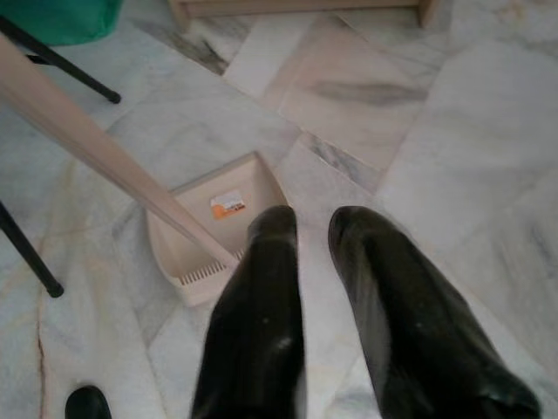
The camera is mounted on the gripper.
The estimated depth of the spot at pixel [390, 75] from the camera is 31.8 in.
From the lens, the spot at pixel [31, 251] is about 22.6 in away.
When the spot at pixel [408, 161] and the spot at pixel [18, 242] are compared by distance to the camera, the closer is the spot at pixel [18, 242].
